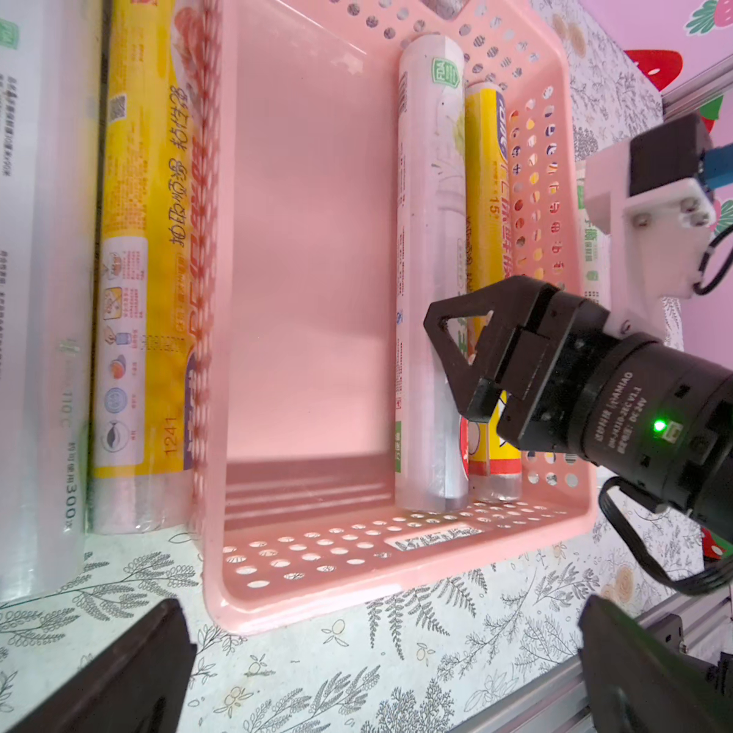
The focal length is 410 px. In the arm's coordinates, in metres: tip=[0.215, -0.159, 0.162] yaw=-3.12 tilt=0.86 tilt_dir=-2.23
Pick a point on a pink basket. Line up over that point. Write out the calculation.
Pink basket: pixel (390, 575)
Spot straight below the gripper: (223, 520)
Gap right in the image ~ 0.051 m
Gap up in the image ~ -0.016 m
Image right, in the arm's axes = (cos(yaw), sin(yaw)) = (cos(-3.12), sin(-3.12)) = (-1.000, -0.022)
Image up, in the arm's axes = (-sin(yaw), cos(yaw)) = (0.022, -1.000)
Move = gap right * image right + gap up * image up = 0.051 * (-1.000, -0.022) + (-0.016) * (0.022, -1.000) = (-0.051, 0.015) m
Goal = tip + move = (0.215, -0.159) + (-0.051, 0.015) = (0.164, -0.144) m
Length of the move = sqrt((-0.051)**2 + 0.015**2) = 0.053 m
Lined up to begin with (within 0.02 m)? 0.053 >= 0.02, so no
